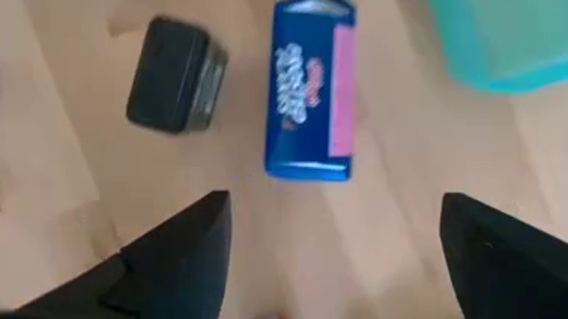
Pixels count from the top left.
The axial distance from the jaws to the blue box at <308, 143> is 9.3 cm.
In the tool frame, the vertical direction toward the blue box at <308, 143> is down.
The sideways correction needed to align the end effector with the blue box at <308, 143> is 0.5 cm to the left.
